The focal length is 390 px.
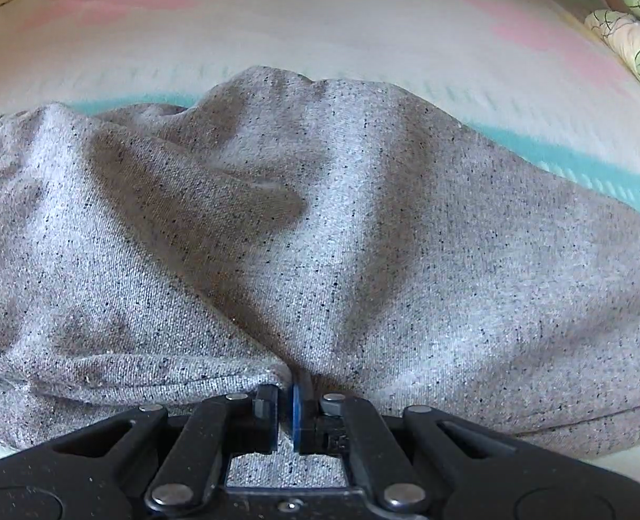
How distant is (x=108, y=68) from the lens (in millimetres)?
282

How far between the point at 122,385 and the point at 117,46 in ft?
1.112

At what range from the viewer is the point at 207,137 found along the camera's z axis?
0.685 ft

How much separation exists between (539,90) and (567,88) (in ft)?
0.248

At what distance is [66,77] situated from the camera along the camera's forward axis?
0.279 m

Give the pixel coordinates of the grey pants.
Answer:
(286, 238)

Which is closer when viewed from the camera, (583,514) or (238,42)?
(583,514)

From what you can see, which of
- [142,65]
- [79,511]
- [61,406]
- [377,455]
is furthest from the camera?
[142,65]

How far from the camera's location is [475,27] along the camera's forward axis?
0.418m

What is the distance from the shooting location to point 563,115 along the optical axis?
0.328 metres

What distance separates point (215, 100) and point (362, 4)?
0.303 meters

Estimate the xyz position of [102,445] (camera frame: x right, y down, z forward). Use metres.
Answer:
(-0.048, 0.041, 0.071)

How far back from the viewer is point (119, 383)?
127 millimetres

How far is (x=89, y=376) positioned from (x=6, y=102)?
32.2cm

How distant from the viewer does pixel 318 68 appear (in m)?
0.289

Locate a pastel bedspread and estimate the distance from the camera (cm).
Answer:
(338, 27), 35.4 cm

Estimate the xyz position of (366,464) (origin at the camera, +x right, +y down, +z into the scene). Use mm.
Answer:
(9, 38, 66)

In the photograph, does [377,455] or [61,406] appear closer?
[377,455]

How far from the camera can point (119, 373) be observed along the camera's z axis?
0.128 m
